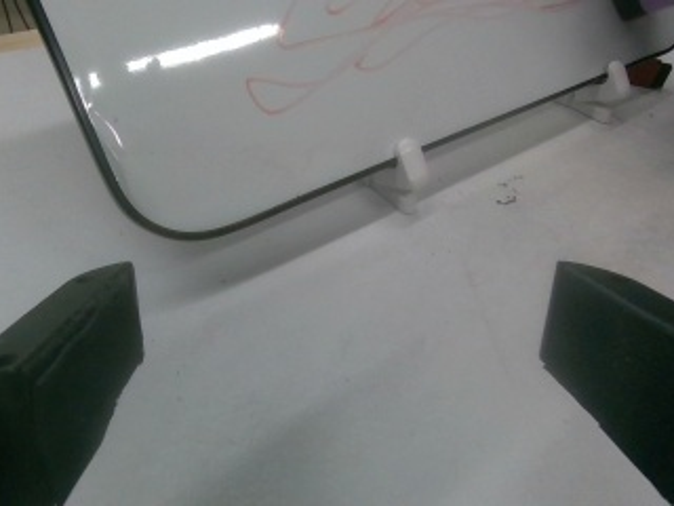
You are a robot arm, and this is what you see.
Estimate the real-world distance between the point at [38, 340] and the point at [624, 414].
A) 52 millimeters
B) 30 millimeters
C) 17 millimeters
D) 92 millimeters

D

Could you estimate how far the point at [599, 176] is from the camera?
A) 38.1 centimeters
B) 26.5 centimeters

B

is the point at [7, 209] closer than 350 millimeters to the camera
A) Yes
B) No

A

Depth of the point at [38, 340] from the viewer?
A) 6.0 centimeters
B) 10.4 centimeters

A

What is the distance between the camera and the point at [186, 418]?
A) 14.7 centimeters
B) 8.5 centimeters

A

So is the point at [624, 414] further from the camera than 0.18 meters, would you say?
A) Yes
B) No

B

